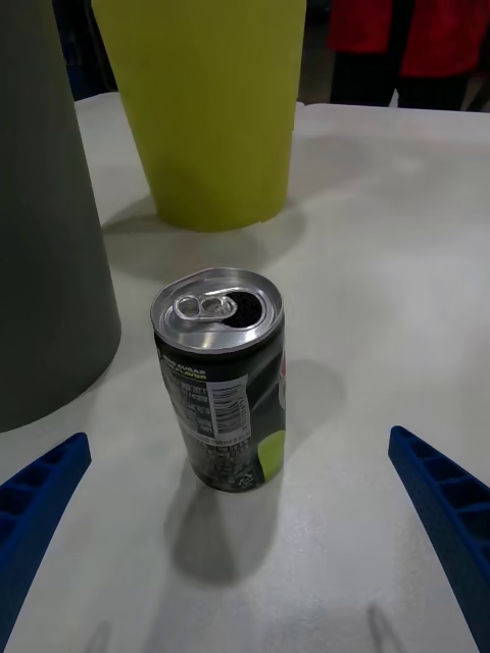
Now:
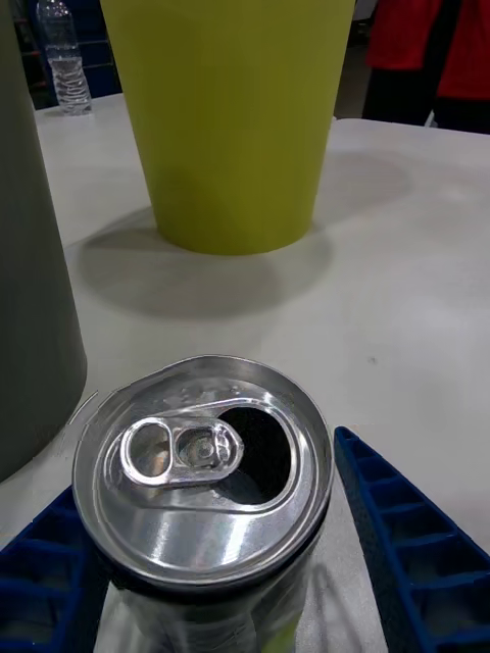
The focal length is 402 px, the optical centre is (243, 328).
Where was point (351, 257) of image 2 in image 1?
[320, 225]
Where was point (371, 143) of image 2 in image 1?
[337, 126]
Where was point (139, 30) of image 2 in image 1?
[137, 55]
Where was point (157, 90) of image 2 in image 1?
[154, 101]
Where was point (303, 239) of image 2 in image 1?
[280, 214]
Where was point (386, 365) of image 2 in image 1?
[347, 302]
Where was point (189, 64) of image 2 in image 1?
[178, 80]
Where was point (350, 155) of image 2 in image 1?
[319, 138]
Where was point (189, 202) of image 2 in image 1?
[184, 189]
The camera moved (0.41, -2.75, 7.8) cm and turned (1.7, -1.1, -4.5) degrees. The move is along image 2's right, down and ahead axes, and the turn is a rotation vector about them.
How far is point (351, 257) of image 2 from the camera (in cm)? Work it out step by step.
In image 1: (320, 225)
Lens distortion: small
Corrected for the turn = (320, 225) rotated by (-1.7, 1.1, 4.5) degrees = (335, 244)
Parallax in x = 335 - 351 = -16 px
Pixels from centre = 335 - 243 = 92 px
Depth = (focal length · move right - pixels from centre · move ahead) / parallax = (402 · 0.41 - 92 · 7.8) / (-16) = (164.82 - 717.6) / (-16) = -552.78 / (-16) = 34.5 cm
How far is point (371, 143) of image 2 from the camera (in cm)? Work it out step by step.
In image 1: (337, 126)
Lens distortion: small
Corrected for the turn = (337, 126) rotated by (-1.7, 1.1, 4.5) degrees = (359, 148)
Parallax in x = 359 - 371 = -12 px
Pixels from centre = 359 - 243 = 116 px
Depth = (focal length · move right - pixels from centre · move ahead) / parallax = (402 · 0.41 - 116 · 7.8) / (-12) = (164.82 - 904.8) / (-12) = -739.98 / (-12) = 61.7 cm
